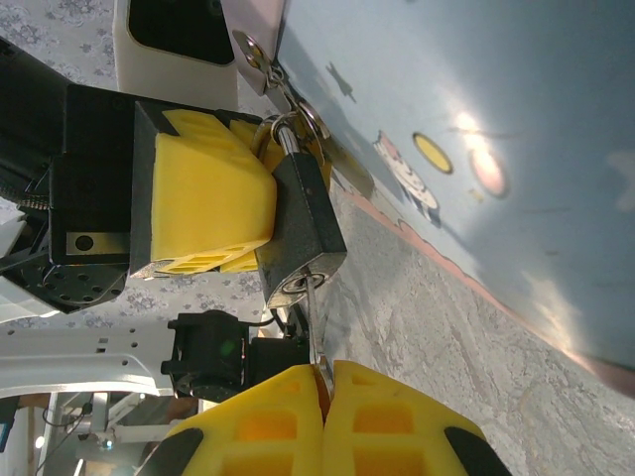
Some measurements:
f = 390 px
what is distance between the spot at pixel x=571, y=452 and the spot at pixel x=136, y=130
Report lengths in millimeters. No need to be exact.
193 millimetres

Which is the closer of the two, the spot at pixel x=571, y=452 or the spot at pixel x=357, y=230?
The spot at pixel x=571, y=452

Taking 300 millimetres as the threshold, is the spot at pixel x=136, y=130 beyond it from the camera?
No

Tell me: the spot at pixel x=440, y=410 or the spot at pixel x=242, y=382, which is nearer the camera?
The spot at pixel x=440, y=410

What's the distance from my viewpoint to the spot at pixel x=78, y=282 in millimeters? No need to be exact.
236 millimetres

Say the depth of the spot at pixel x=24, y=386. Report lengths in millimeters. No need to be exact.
357 millimetres

